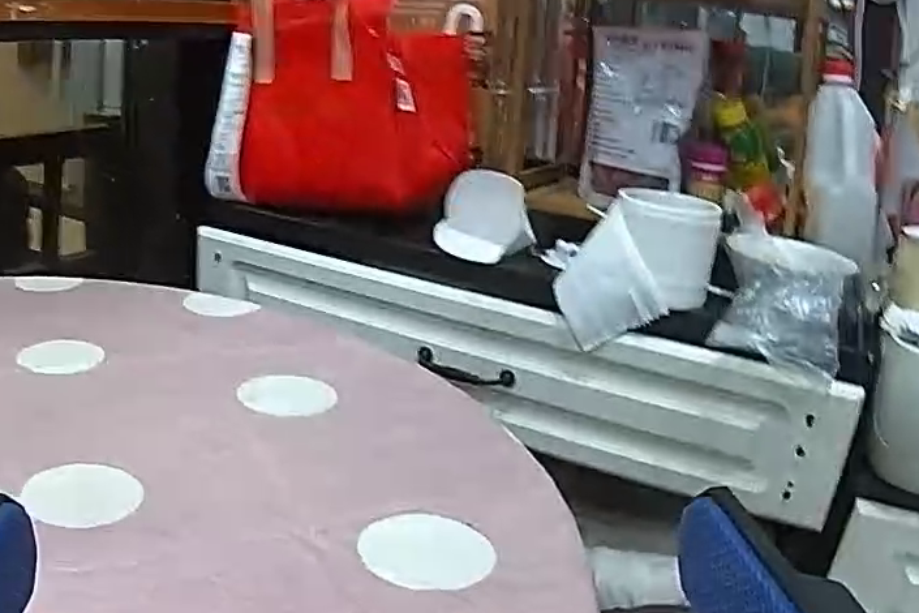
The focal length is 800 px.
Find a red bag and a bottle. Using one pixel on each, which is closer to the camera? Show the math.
Red bag: at (339, 112), depth ≈ 91.0 cm
Bottle: at (838, 124), depth ≈ 74.6 cm
Compare the depths: 74.6 < 91.0
Closer: bottle
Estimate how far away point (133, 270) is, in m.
1.592
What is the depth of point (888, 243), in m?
0.794
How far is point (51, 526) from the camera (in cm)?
39.2
